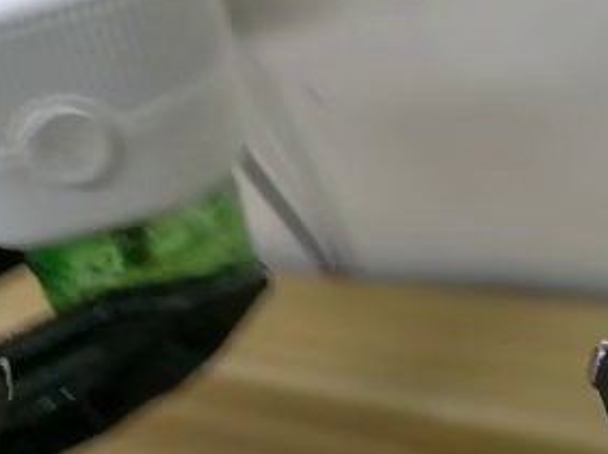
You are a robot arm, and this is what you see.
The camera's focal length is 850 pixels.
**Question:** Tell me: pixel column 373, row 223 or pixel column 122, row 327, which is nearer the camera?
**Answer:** Pixel column 122, row 327.

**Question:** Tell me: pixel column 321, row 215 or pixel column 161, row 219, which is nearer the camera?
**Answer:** Pixel column 161, row 219.

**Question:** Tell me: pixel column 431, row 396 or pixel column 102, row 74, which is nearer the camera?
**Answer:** Pixel column 102, row 74.

